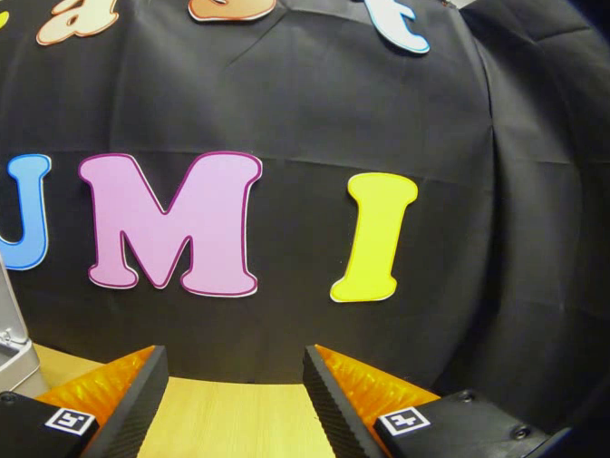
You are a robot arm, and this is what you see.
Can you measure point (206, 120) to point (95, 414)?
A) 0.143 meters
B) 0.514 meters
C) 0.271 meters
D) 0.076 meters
B
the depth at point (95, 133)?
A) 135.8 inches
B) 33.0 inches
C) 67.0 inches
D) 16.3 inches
D
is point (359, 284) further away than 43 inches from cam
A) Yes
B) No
B
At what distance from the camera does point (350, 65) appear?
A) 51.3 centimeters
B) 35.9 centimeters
A
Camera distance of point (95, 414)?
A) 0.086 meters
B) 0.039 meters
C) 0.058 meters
C
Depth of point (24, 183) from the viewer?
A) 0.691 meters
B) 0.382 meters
B
